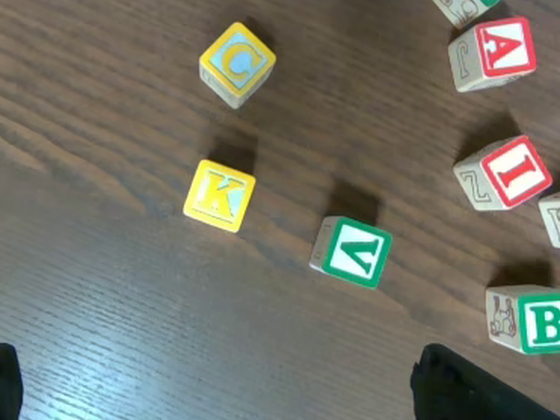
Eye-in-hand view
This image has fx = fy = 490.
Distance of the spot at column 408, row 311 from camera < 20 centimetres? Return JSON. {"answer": false}
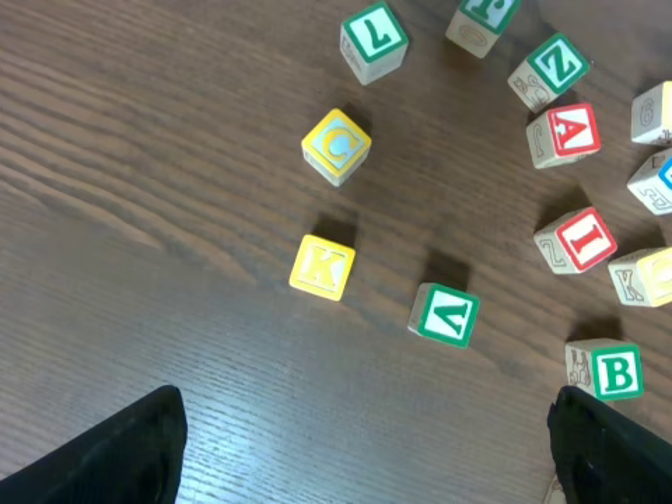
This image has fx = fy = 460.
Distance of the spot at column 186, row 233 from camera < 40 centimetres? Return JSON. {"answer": true}
